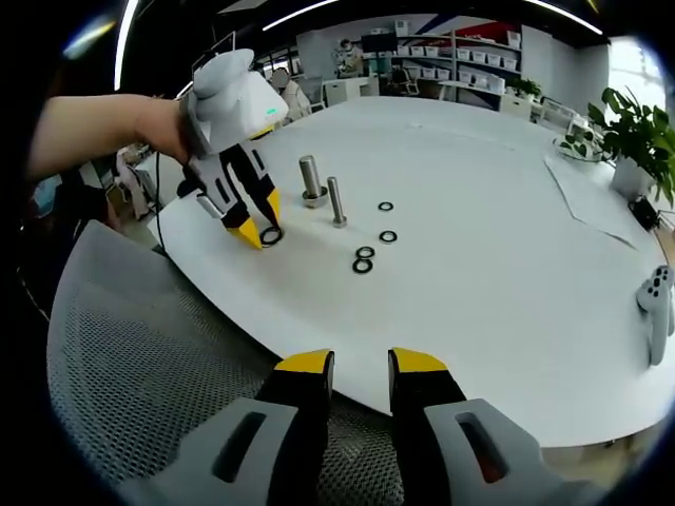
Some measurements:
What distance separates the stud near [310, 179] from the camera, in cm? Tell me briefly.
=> 27.5 cm or so.
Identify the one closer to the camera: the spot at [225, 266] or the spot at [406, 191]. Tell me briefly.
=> The closer one is the spot at [225, 266].
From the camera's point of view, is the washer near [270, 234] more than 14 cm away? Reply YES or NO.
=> YES.
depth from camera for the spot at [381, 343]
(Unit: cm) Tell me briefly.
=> I'd say 16.1 cm.
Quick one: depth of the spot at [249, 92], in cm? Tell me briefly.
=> Around 11.8 cm.
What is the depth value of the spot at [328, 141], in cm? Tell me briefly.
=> It's 48.6 cm away.
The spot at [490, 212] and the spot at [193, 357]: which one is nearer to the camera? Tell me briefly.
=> The spot at [193, 357] is the nearer one.
